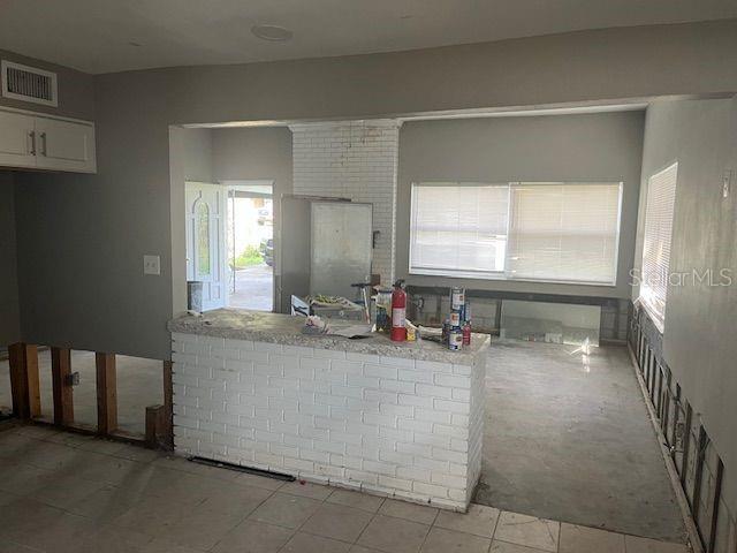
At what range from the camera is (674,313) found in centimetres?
365

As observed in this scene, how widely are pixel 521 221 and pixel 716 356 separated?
4.66 meters

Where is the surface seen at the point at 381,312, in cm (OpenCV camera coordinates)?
(8, 21, 316)

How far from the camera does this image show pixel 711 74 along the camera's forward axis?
2299 mm

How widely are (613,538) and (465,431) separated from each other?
865 millimetres

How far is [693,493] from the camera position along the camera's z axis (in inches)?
113

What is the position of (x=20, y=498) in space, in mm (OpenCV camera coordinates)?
(-1896, 1207, 2975)

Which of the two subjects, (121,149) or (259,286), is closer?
(121,149)

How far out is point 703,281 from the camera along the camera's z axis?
283 centimetres

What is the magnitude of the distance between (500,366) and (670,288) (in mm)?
2219

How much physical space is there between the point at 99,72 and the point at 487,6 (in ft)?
8.21

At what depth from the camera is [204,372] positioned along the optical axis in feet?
11.0

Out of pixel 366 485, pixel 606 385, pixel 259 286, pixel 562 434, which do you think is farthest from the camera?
pixel 259 286

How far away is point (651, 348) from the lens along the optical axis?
15.6 ft

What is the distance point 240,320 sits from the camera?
345 centimetres

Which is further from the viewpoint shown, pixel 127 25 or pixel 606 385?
pixel 606 385

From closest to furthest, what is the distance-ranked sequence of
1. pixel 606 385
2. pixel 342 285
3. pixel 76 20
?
pixel 76 20 < pixel 606 385 < pixel 342 285

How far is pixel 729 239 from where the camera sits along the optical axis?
2.34m

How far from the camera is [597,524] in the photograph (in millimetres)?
2809

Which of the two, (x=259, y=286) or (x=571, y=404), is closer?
(x=571, y=404)

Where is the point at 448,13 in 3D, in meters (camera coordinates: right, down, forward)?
(0.34, -1.12, 2.33)

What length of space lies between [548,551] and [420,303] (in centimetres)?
489

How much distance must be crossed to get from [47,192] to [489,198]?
16.5 feet
